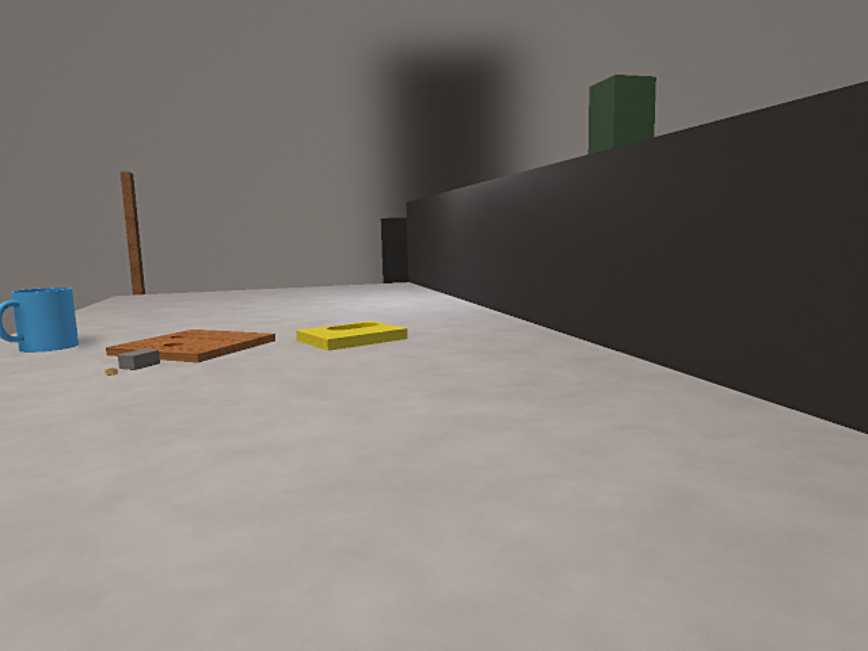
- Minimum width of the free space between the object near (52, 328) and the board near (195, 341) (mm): 117 mm
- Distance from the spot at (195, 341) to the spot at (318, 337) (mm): 192 mm
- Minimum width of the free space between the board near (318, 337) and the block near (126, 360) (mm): 215 mm
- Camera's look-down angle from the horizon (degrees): 9 deg
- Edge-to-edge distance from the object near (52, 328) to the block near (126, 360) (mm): 221 mm
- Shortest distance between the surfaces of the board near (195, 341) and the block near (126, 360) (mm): 20 mm
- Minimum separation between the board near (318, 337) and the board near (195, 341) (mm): 35 mm
